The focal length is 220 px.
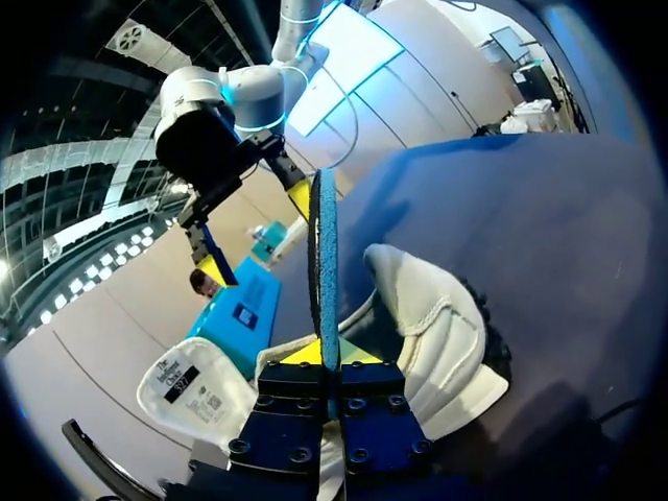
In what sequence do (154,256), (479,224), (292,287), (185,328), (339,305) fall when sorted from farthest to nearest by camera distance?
(154,256), (185,328), (292,287), (339,305), (479,224)

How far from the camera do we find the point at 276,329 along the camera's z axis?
1.503 feet

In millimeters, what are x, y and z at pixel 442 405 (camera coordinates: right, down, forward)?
(59, 81, 88)

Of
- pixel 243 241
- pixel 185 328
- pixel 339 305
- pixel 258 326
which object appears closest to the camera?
pixel 339 305

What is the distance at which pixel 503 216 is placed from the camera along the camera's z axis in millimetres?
192

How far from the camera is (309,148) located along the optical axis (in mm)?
1839

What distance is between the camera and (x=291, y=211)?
2.35 meters

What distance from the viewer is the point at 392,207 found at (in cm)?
45.2

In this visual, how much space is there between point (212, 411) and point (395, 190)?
1.792 feet

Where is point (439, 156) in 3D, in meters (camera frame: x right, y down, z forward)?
(0.258, -0.239, 0.446)

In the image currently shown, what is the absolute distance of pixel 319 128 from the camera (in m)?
1.68

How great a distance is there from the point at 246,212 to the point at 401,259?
2.50m

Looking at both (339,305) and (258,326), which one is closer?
(339,305)

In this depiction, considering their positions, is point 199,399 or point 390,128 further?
point 390,128

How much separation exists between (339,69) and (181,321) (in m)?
2.61

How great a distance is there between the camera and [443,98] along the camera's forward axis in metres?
1.58

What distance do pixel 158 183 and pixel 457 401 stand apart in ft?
21.99

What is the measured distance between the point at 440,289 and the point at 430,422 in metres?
0.08

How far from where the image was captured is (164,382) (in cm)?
10.0

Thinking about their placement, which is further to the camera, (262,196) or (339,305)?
(262,196)

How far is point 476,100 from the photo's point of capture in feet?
4.98

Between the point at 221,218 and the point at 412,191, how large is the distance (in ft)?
8.07

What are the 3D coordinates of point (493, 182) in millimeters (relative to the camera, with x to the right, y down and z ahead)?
(229, -104, 240)
